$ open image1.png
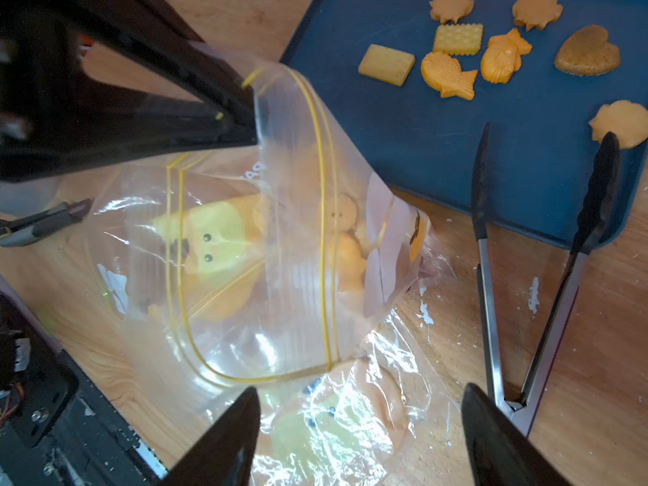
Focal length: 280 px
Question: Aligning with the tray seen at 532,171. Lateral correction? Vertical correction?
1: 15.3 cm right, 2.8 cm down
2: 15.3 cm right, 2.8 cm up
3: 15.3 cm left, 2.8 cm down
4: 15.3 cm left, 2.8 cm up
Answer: 2

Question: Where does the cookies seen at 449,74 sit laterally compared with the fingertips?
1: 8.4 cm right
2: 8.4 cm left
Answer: 1

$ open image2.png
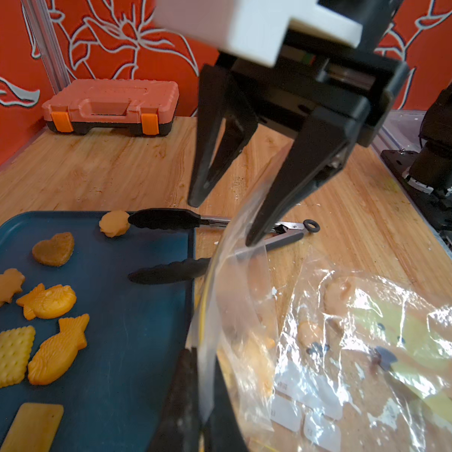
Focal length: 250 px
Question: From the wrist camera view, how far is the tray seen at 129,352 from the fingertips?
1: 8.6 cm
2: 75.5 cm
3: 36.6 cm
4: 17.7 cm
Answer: 4

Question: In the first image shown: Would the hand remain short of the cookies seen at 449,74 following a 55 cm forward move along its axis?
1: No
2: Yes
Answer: 1

